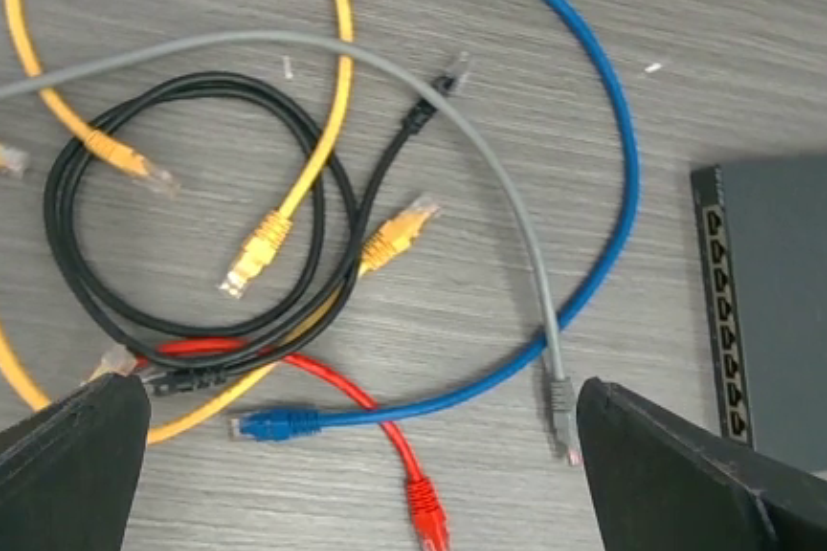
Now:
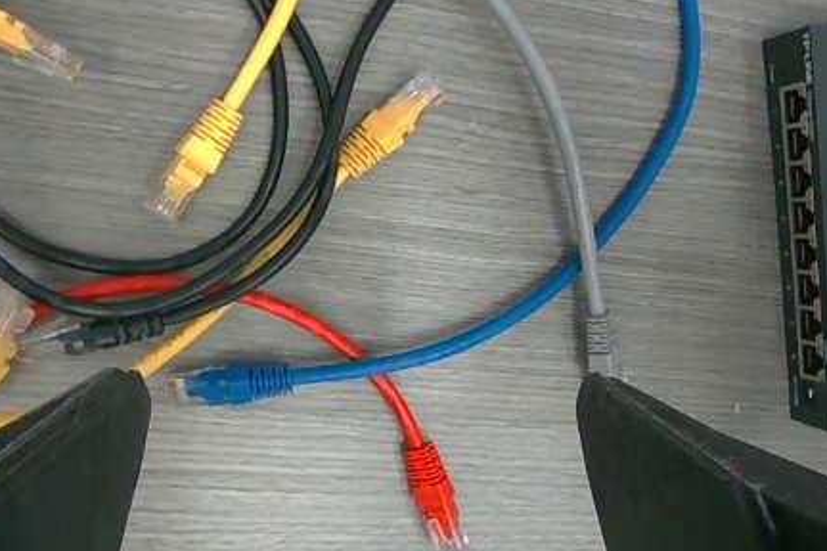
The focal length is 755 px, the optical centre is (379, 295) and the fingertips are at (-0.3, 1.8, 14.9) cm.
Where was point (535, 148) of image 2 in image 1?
[511, 250]
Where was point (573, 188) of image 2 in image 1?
[539, 281]
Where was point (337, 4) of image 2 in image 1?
[364, 143]
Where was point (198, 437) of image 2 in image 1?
[245, 466]
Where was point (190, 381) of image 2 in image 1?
[243, 421]
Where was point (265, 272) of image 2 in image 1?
[303, 339]
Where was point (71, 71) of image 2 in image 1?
[173, 190]
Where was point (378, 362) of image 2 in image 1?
[387, 412]
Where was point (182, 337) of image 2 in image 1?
[239, 386]
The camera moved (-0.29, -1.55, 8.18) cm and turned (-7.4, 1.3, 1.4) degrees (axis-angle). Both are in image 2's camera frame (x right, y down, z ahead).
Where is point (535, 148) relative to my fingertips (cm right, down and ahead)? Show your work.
Same point in image 1: (511, 250)
Lens distortion: small
Without the rotation = (511, 250) rotated by (7.4, -1.3, -1.4) degrees = (493, 148)
Disparity in x = 493 - 535 = -42 px
Pixels from centre = 493 - 379 = 114 px
Depth = (focal length * move right - pixels from centre * move ahead) / disparity = (755 * (-0.29) - 114 * 8.18) / (-42) = (-218.95 - 932.52) / (-42) = -1151.47 / (-42) = 27.4 cm
Right of the camera = (x - centre x) * depth / focal length = (535 - 379) * 27.4 / 755 = 5.7 cm
Down from the camera = (y - centre y) * depth / focal length = (148 - 295) * 27.4 / 755 = -5.3 cm
From the fingertips = (right, down, depth) - fingertips = (5.7, -5.3, 27.4) - (-0.3, 1.8, 14.9) = (6.0, -7.1, 12.5) cm
Between the fingers? no
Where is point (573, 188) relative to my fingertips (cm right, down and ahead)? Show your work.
Same point in image 1: (539, 281)
Lens distortion: small
Without the rotation = (539, 281) rotated by (7.4, -1.3, -1.4) degrees = (521, 179)
Disparity in x = 521 - 573 = -52 px
Pixels from centre = 521 - 379 = 142 px
Depth = (focal length * move right - pixels from centre * move ahead) / disparity = (755 * (-0.29) - 142 * 8.18) / (-52) = (-218.95 - 1161.56) / (-52) = -1380.51 / (-52) = 26.5 cm
Right of the camera = (x - centre x) * depth / focal length = (573 - 379) * 26.5 / 755 = 6.8 cm
Down from the camera = (y - centre y) * depth / focal length = (188 - 295) * 26.5 / 755 = -3.8 cm
From the fingertips = (right, down, depth) - fingertips = (6.8, -3.8, 26.5) - (-0.3, 1.8, 14.9) = (7.1, -5.6, 11.6) cm
Between the fingers? no
